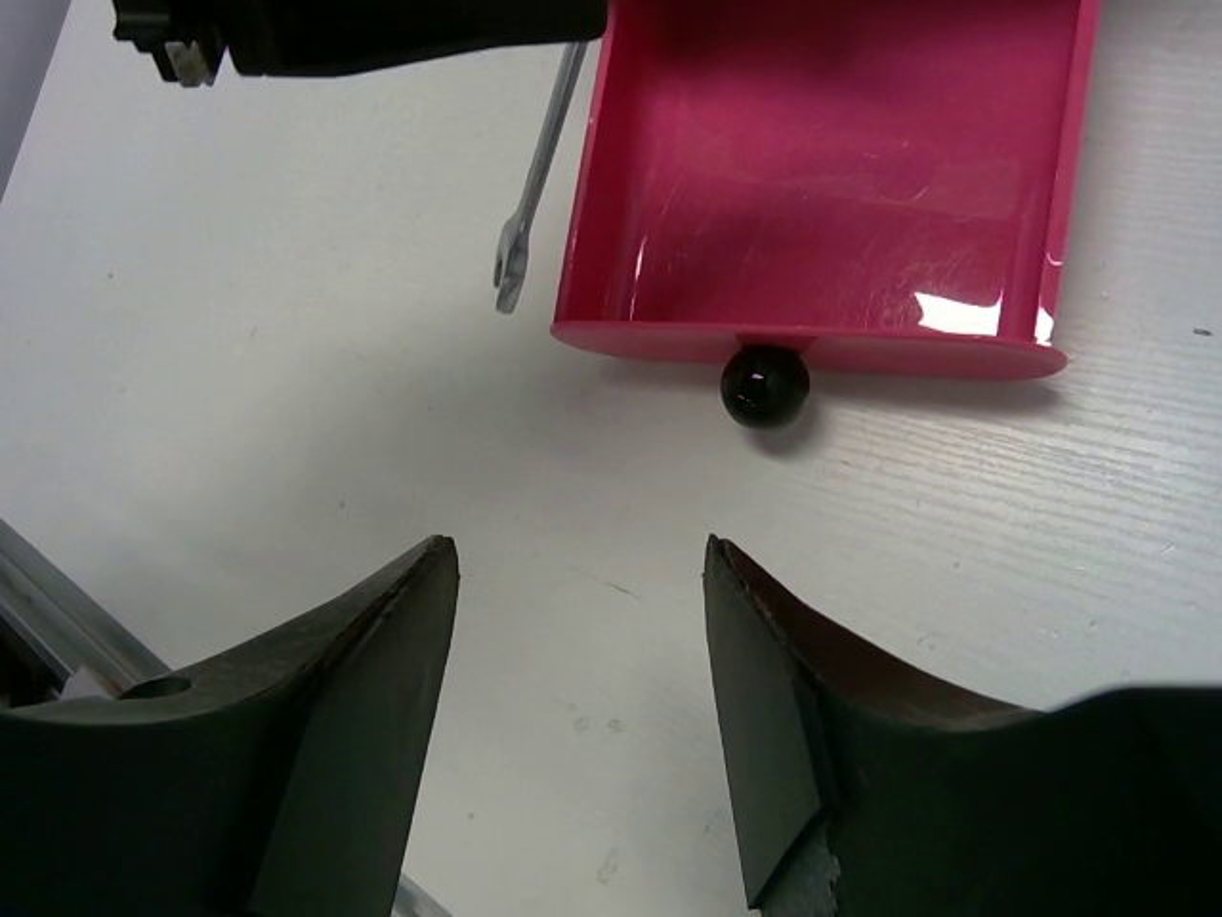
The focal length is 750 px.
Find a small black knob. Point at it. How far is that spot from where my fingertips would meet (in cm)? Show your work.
Where the fingertips would meet: pixel (579, 553), depth ≈ 14.9 cm
Small black knob: pixel (766, 381), depth ≈ 25.0 cm
Forward = object depth − fingertip depth = 25.0 − 14.9 = 10.1 cm
Right of the fingertips ≈ 5.8 cm
Down from the fingertips ≈ -4.6 cm
Distance = √(forward² + right² + down²) = √(10.1² + 5.8² + (-4.6)²) = 12.5 cm
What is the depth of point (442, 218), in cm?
38.9
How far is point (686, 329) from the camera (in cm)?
25.6
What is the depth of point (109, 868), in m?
0.052
